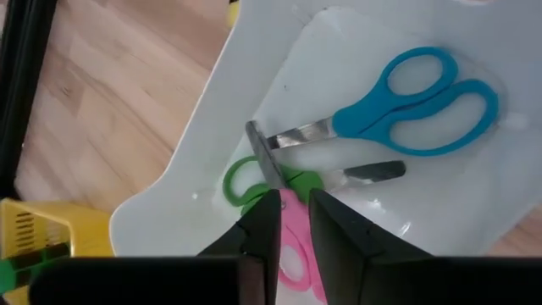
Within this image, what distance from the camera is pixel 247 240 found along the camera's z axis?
0.212 ft

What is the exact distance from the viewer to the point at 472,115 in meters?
0.134

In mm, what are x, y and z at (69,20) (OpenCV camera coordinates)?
(-249, -164, 331)

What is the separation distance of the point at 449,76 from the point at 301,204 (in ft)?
0.343

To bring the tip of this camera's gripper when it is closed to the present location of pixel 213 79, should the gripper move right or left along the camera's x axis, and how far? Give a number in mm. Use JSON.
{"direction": "left", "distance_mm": 43}

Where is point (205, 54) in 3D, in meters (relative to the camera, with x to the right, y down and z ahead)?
(-0.056, -0.083, 0.227)

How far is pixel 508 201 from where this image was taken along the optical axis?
13.4cm

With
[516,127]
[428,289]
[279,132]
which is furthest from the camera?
[279,132]

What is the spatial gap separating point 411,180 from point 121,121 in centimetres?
27.5

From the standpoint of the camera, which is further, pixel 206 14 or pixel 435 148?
pixel 206 14

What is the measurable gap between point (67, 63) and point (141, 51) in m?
0.145

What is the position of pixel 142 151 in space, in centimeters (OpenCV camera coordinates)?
(-12.9, -0.4, 27.0)

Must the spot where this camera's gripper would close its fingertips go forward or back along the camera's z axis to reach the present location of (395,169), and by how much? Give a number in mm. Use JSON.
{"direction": "forward", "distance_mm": 42}

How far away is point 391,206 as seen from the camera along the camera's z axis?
0.155 metres

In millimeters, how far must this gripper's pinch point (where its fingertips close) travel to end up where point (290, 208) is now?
60

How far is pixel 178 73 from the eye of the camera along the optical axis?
243 mm

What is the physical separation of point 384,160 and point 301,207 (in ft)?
0.184

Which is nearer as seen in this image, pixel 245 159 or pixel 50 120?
pixel 245 159

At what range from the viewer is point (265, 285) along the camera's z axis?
5.5 cm

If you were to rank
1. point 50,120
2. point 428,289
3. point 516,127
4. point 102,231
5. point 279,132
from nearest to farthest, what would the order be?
point 428,289 → point 516,127 → point 279,132 → point 102,231 → point 50,120

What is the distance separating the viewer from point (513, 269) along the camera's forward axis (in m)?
0.035

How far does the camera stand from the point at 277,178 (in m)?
0.174

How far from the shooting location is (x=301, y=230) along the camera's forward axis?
16.8cm

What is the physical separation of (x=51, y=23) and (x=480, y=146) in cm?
46.8

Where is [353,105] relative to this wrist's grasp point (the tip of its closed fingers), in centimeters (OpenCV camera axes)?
(3.6, -4.8, 4.8)

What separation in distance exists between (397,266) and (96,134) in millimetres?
346

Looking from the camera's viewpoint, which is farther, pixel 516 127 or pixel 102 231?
pixel 102 231
